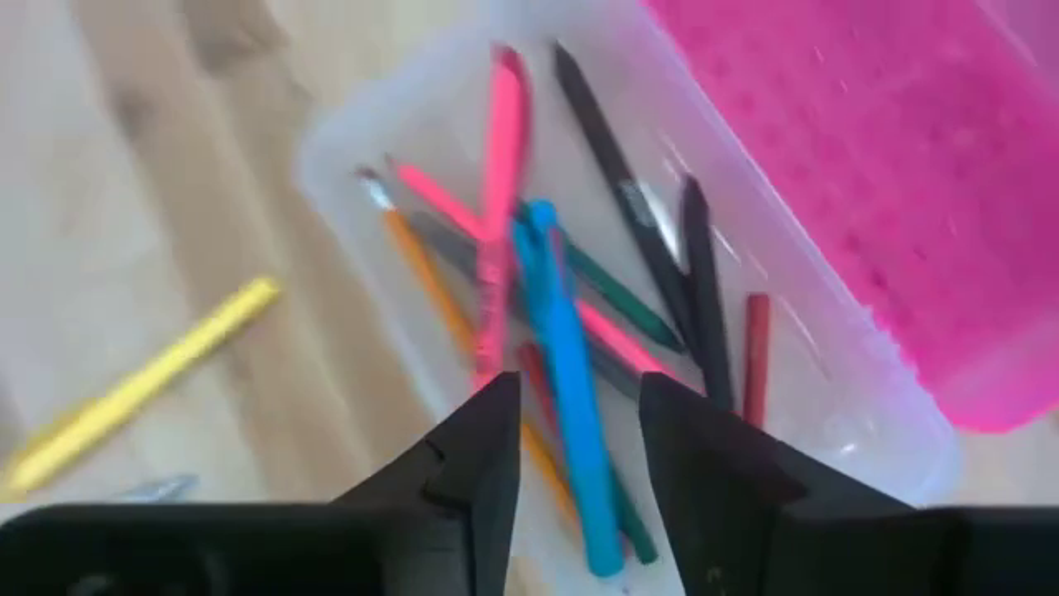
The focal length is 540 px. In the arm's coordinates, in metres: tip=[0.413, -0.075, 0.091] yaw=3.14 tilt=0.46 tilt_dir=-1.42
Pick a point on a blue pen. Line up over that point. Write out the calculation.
Blue pen: pixel (570, 365)
Where the gripper would land: (578, 377)
Error right in the picture ≈ -0.003 m
Error up in the picture ≈ 0.004 m
Picture right, in the arm's axes = (cos(yaw), sin(yaw)) = (cos(3.14), sin(3.14)) = (-1.000, 0.002)
Picture up, in the arm's axes = (-sin(yaw), cos(yaw)) = (-0.002, -1.000)
Move = error right × picture right + error up × picture up = -0.003 × (-1.000, 0.002) + 0.004 × (-0.002, -1.000) = (0.003, -0.004) m
Goal = tip + move = (0.413, -0.075) + (0.003, -0.004) = (0.416, -0.079) m
Distance to move = √(0.003² + (-0.004)²) = 0.005 m
Already lined up (within 0.02 m)? 0.005 < 0.02, so yes
